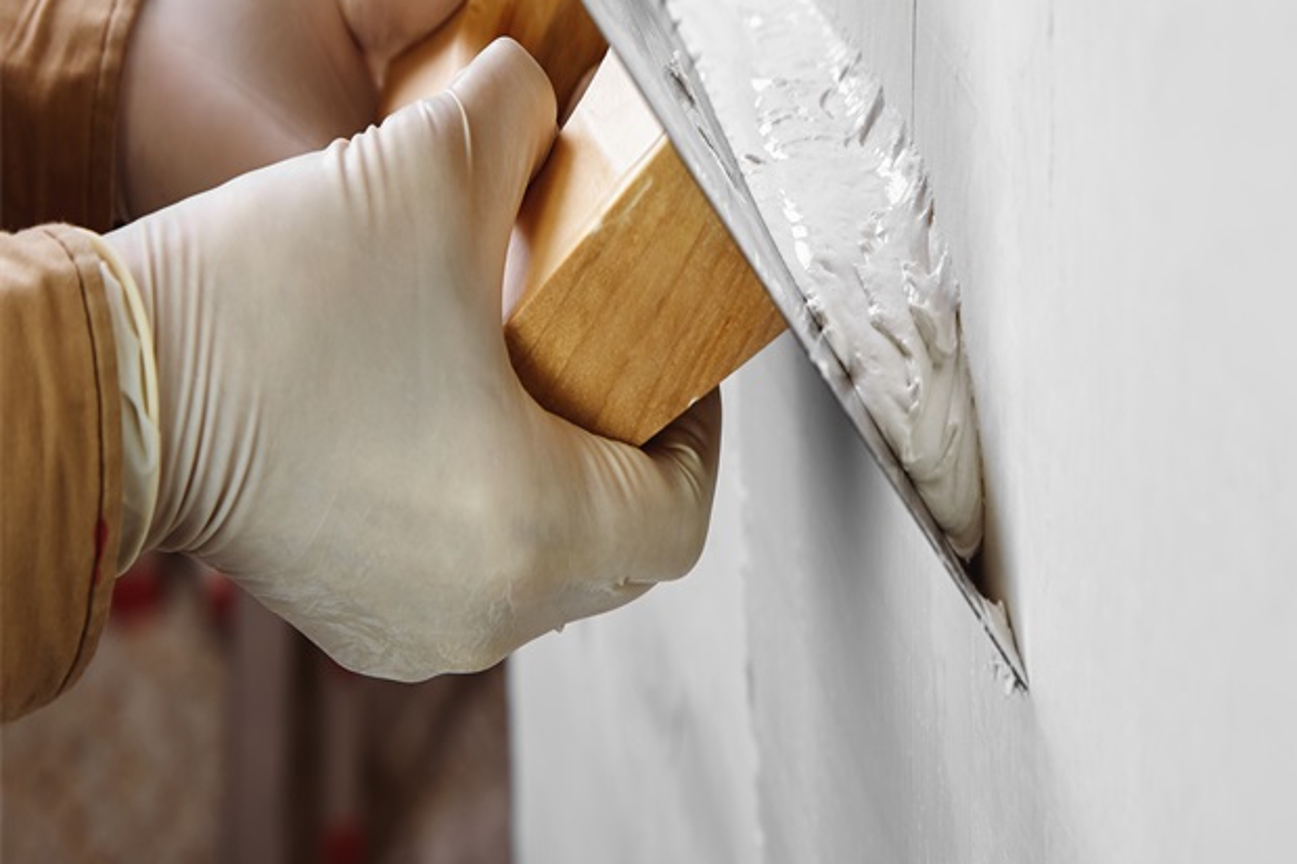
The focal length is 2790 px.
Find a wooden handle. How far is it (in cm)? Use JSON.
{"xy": [597, 206], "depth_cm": 53.1}
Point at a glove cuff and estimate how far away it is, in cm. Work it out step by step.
Location: (134, 404)
Opposite edges: (101, 237), (126, 572)
Apparent span = √((126 - 101)² + (572 - 237)²) = 336 px
Real span ≈ 6.4 cm
Distance = focal length × real span / apparent span = 2790 × 6.4 / 336 = 53.1 cm
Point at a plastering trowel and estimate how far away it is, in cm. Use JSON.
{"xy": [649, 34], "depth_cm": 51.4}
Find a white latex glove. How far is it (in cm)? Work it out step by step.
Location: (398, 398)
Opposite edges: (272, 172), (530, 637)
Apparent span = √((530 - 272)² + (637 - 172)²) = 532 px
Real span ≈ 10.3 cm
Distance = focal length × real span / apparent span = 2790 × 10.3 / 532 = 54.0 cm
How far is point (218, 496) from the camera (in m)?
0.543
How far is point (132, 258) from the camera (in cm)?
53.5
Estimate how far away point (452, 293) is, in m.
0.539
